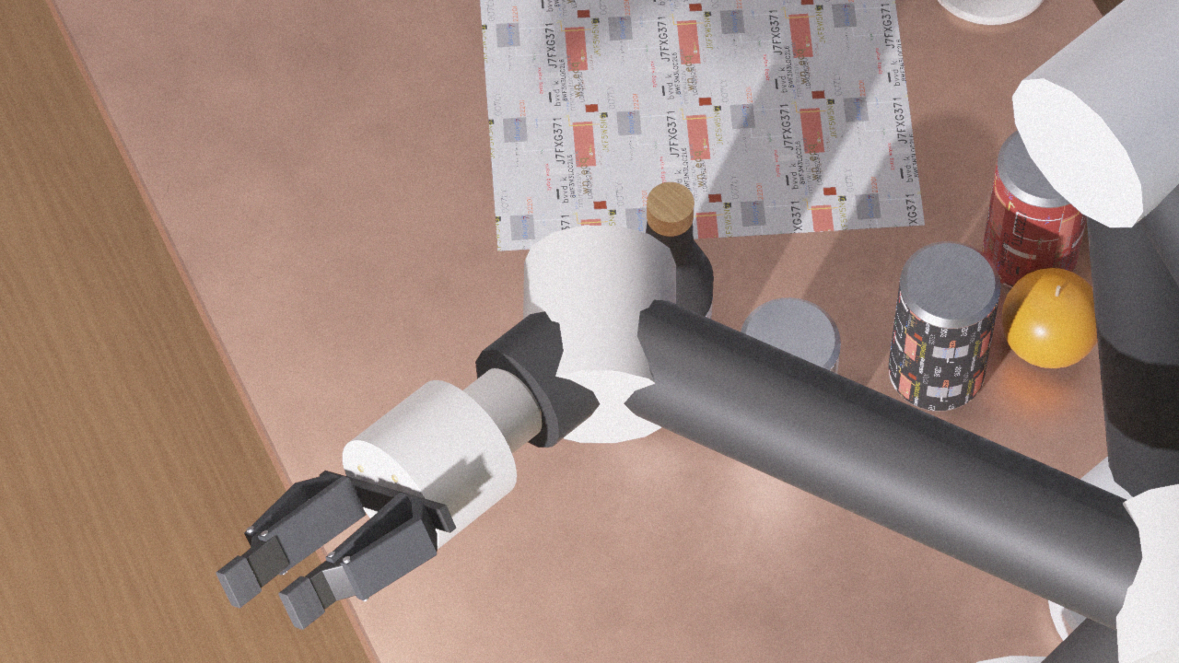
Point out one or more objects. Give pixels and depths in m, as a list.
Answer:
- can [943, 325]: 2.649 m

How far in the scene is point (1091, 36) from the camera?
225.6 cm

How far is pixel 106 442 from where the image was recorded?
3557mm

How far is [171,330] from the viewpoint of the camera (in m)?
3.613

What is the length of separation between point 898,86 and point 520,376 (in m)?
0.590

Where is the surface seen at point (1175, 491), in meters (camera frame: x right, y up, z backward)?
(0.329, -0.090, -2.283)

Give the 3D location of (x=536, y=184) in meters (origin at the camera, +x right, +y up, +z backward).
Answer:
(-0.037, 0.103, -2.841)

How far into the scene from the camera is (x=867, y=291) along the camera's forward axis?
279.9 cm

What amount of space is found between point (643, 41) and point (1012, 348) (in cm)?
36.2

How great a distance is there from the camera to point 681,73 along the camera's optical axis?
113.66 inches

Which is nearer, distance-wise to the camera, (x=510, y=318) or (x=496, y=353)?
(x=496, y=353)

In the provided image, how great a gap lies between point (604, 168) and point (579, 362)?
48.3cm

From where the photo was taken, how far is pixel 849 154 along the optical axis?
2.854 meters

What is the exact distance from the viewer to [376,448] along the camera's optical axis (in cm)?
233.9

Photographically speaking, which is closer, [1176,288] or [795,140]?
[1176,288]

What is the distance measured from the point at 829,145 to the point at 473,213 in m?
0.255

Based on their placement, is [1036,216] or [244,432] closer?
[1036,216]

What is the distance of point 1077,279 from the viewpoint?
2738 millimetres
